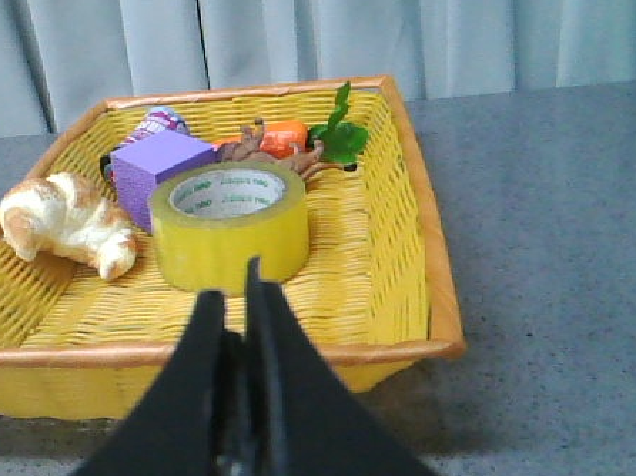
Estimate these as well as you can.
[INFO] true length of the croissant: 9.4 cm
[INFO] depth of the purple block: 51.8 cm
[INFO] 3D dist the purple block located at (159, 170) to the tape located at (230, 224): 9.5 cm
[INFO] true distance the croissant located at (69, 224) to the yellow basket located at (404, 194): 22.7 cm
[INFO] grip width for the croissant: 5.8 cm
